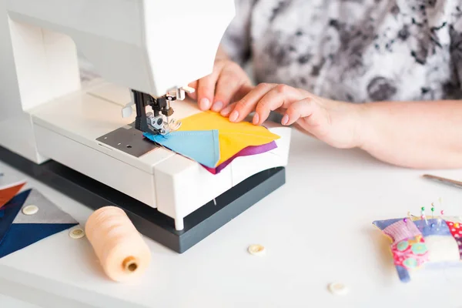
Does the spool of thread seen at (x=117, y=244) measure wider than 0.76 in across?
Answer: yes
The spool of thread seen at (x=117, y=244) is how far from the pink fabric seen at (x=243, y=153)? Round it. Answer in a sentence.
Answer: I'd say 6 in.
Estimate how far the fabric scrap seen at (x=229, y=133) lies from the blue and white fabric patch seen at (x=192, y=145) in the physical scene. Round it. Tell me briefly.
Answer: roughly 2 in
